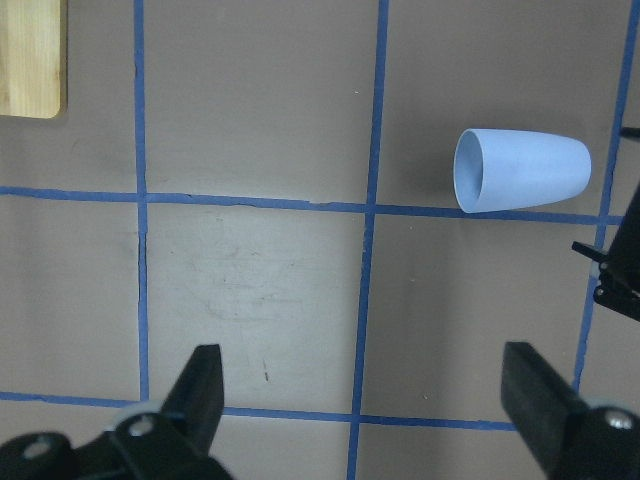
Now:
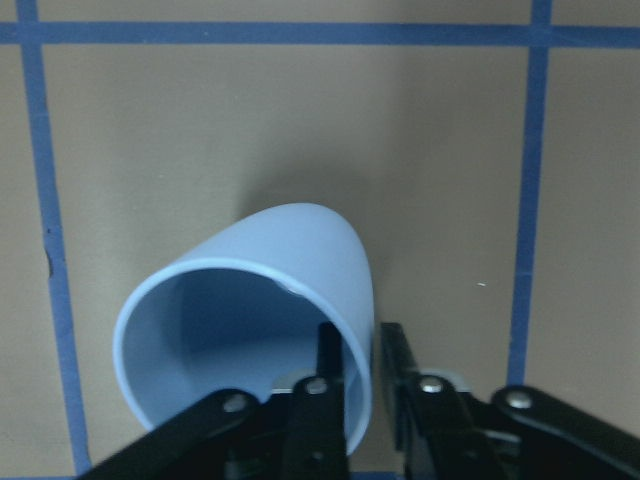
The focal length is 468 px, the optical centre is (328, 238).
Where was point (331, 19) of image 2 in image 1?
out of view
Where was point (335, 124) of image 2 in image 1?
out of view
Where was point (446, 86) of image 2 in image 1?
out of view
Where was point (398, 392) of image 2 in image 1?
on the gripper
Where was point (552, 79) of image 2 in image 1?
out of view
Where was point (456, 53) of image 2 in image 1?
out of view
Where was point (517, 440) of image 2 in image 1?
on the gripper
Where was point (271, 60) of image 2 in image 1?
out of view
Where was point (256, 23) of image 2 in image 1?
out of view
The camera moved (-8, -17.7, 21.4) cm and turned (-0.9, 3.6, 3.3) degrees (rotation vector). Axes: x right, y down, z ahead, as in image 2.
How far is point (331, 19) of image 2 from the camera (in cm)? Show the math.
In image 1: out of view, so can't triangulate
Depth ≈ 21.8 cm
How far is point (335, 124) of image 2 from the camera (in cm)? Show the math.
In image 1: out of view, so can't triangulate
Depth ≈ 22.7 cm
